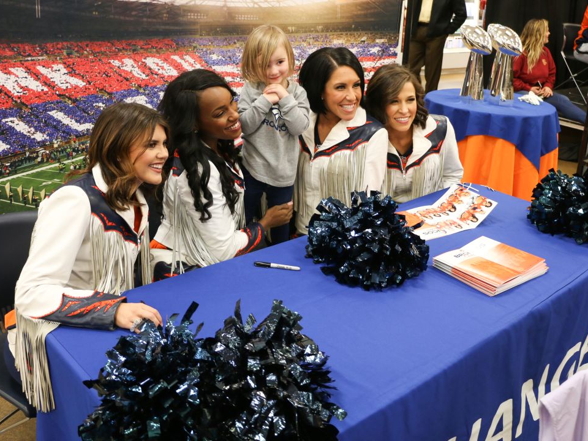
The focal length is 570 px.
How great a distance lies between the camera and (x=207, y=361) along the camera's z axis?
1104mm

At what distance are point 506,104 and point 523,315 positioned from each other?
8.21 feet

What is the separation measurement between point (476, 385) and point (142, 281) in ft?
3.56

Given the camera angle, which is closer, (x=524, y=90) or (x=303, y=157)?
(x=303, y=157)

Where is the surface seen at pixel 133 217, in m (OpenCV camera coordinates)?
(-0.48, -0.01, 1.69)

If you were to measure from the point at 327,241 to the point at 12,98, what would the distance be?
2001 mm

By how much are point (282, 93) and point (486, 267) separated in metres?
1.06

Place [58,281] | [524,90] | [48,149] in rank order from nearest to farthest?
[58,281] → [48,149] → [524,90]

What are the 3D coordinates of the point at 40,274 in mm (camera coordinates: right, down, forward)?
(-640, 135, 1442)

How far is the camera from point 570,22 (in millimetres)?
7951

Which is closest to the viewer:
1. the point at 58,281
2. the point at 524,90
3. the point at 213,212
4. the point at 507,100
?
the point at 58,281

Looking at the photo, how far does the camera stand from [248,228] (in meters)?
2.09

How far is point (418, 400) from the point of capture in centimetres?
125

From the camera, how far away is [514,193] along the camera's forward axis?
11.8 feet

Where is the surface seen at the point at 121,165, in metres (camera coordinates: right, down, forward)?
(-0.50, -0.16, 1.65)

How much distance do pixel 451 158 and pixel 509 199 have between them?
33 cm

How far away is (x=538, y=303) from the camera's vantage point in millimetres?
1566

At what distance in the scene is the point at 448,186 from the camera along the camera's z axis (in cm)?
256

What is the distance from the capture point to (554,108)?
3.66 meters

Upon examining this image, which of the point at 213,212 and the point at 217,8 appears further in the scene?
the point at 217,8

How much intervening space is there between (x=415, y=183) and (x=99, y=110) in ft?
6.02

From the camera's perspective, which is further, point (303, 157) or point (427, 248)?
point (303, 157)

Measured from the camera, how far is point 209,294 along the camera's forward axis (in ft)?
5.20
